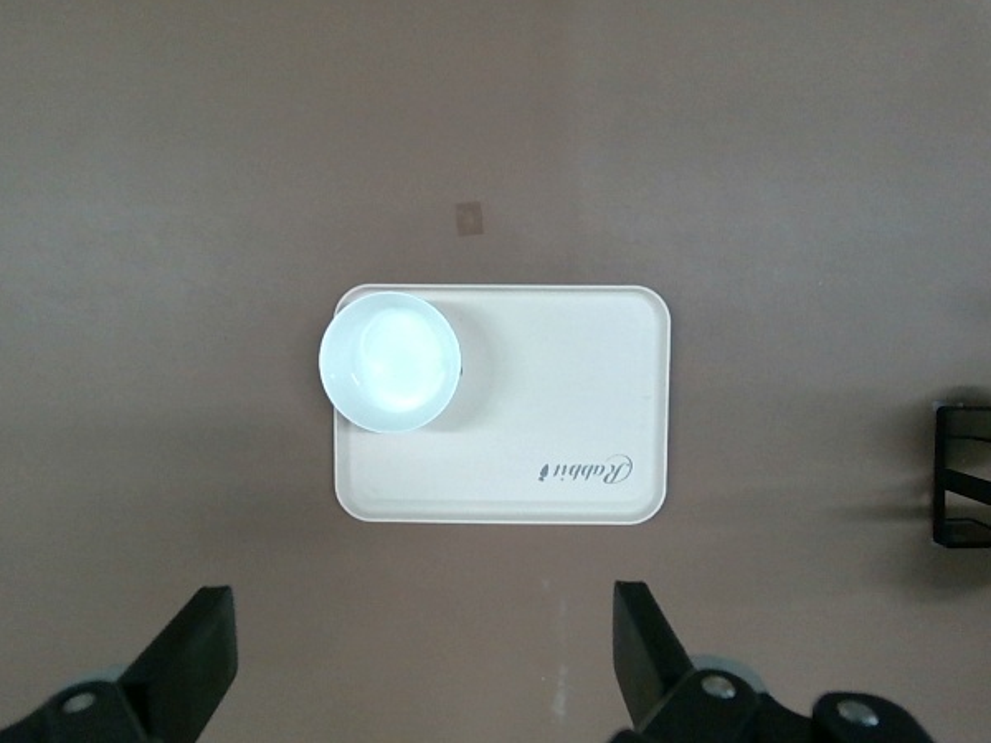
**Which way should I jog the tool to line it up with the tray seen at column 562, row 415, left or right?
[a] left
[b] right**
b

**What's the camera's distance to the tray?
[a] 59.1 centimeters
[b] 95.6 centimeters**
a

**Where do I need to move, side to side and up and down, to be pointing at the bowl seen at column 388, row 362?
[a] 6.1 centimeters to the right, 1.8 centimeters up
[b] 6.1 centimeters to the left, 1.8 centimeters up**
b

